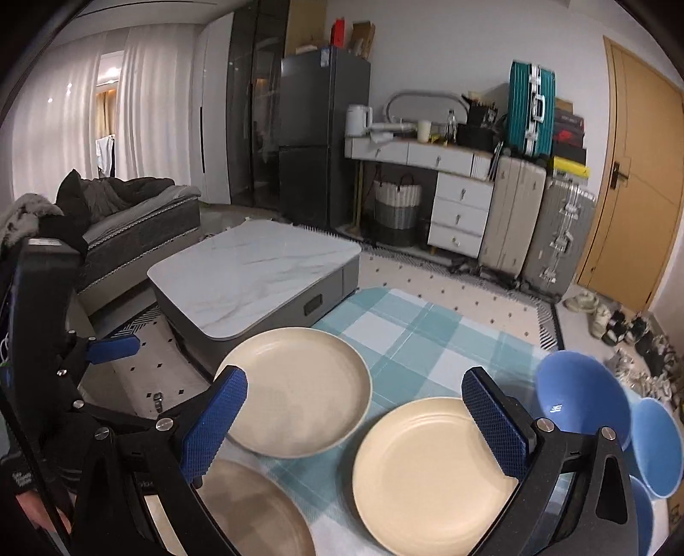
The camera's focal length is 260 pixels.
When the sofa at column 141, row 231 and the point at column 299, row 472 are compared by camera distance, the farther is the sofa at column 141, row 231.
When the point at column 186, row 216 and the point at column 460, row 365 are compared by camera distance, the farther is the point at column 186, row 216.
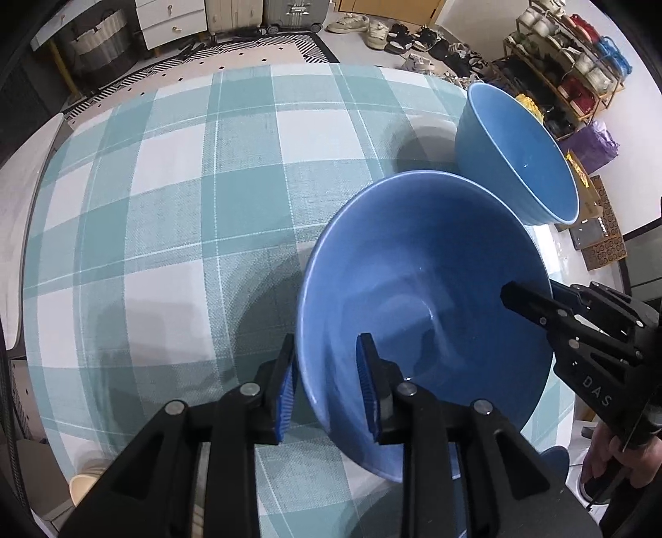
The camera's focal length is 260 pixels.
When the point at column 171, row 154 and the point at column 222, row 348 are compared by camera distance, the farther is the point at column 171, row 154.
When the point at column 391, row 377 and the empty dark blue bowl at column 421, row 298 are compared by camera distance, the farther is the empty dark blue bowl at column 421, row 298.
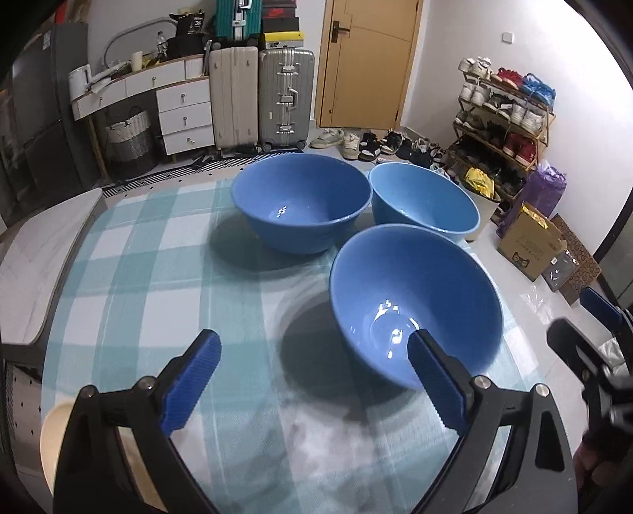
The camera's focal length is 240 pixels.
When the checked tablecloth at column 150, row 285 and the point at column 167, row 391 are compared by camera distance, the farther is the checked tablecloth at column 150, row 285.
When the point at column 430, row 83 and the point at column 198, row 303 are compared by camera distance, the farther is the point at column 430, row 83.
